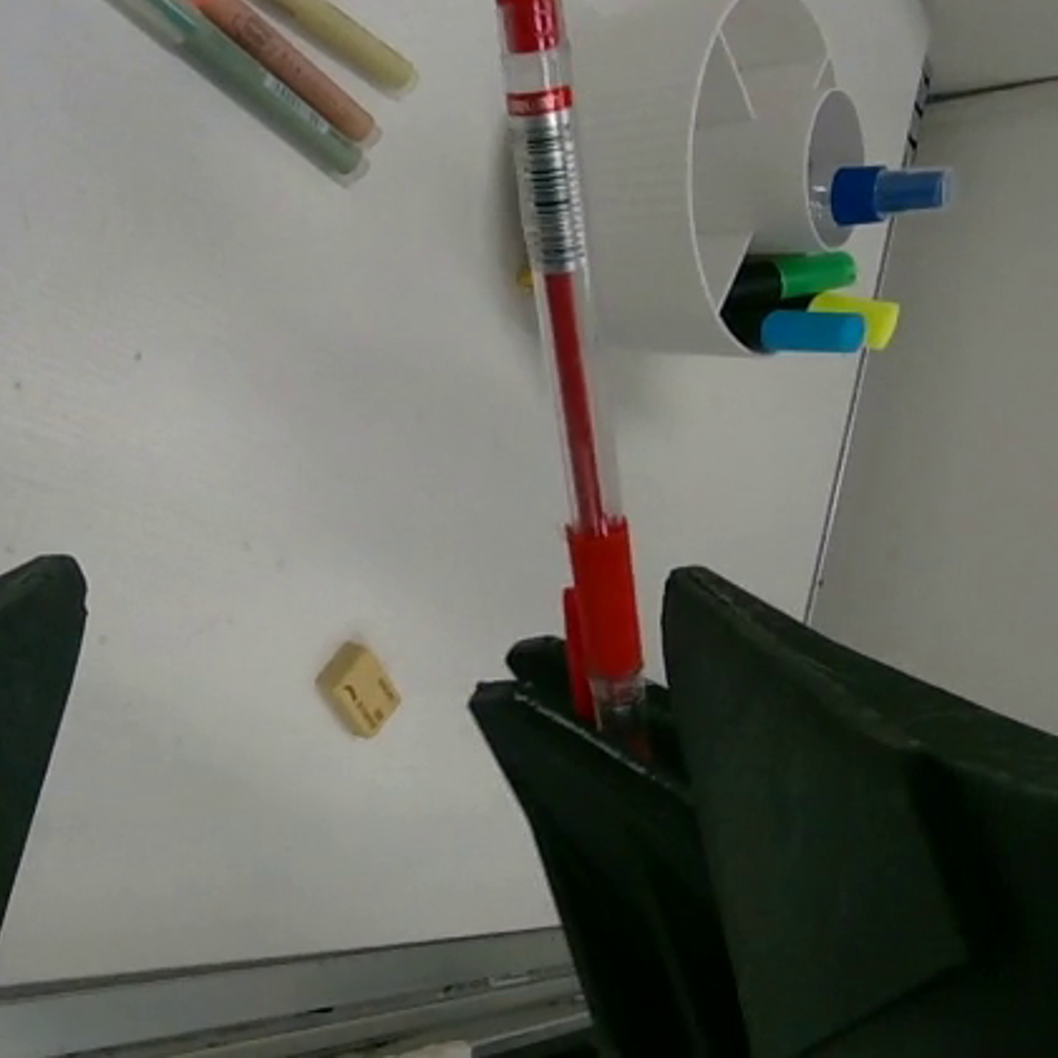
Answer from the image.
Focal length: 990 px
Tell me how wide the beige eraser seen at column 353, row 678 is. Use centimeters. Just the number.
2.4

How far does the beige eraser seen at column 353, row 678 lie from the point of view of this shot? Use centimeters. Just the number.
37.1

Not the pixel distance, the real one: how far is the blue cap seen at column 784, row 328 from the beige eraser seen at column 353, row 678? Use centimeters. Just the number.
21.6

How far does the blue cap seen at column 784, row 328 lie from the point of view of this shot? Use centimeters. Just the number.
38.6

